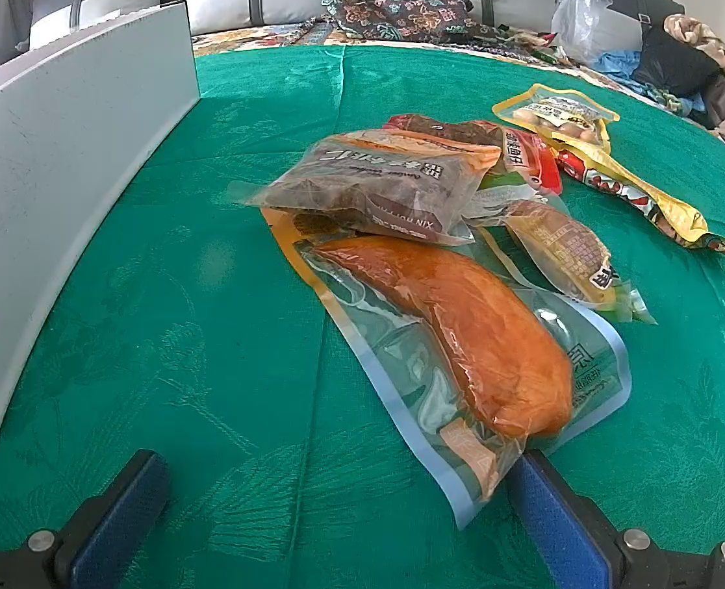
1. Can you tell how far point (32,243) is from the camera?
Roughly 0.125 metres from the viewpoint.
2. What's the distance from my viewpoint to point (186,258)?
Around 0.160 metres.
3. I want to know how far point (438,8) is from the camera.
0.756 metres from the camera.
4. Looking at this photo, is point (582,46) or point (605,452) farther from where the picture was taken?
Point (582,46) lies farther out.
